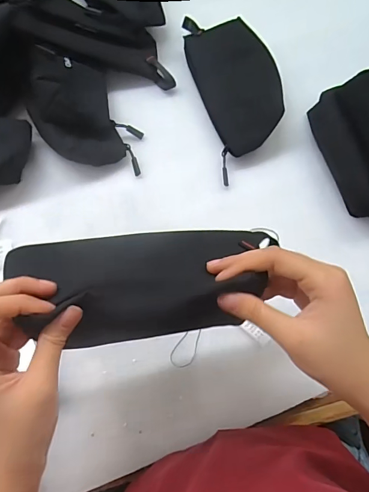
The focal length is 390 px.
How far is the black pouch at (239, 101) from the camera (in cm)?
51.8
